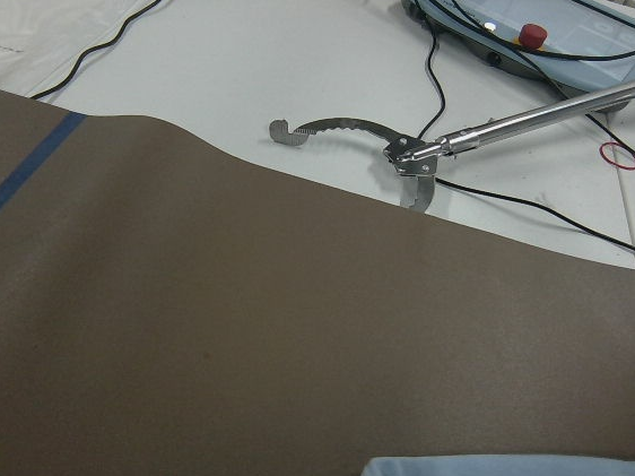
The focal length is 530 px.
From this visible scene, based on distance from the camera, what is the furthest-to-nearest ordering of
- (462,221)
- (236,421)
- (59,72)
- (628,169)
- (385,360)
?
(628,169), (59,72), (462,221), (385,360), (236,421)

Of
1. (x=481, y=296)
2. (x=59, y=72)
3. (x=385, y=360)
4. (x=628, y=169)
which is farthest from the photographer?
(x=628, y=169)

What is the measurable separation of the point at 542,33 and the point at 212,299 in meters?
0.521

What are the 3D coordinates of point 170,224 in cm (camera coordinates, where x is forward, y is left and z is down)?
(25.3, 7.1, -0.6)

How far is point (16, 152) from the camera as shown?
26.8cm

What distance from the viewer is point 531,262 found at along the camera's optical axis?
0.275 m

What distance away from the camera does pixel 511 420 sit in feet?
0.705

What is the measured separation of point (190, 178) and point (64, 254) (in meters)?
0.073

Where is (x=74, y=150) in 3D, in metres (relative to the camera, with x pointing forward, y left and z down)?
(0.275, 0.126, -0.045)

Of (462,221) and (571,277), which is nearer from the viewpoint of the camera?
(571,277)

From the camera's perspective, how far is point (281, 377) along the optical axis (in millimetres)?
211

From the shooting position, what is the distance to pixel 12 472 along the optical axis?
0.174 meters

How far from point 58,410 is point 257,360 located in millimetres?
74

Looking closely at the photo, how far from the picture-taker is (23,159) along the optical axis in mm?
265

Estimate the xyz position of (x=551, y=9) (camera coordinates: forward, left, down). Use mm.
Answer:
(681, -303, -295)

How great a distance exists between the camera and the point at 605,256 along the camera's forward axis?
0.443 meters

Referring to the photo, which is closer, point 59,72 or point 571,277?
point 571,277

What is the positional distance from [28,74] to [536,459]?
49.8 centimetres

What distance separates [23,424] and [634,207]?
513 millimetres

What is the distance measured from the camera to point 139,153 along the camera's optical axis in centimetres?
27.9

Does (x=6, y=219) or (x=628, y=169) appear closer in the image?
(x=6, y=219)

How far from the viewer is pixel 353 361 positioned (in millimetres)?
221

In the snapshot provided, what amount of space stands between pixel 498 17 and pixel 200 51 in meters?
0.361
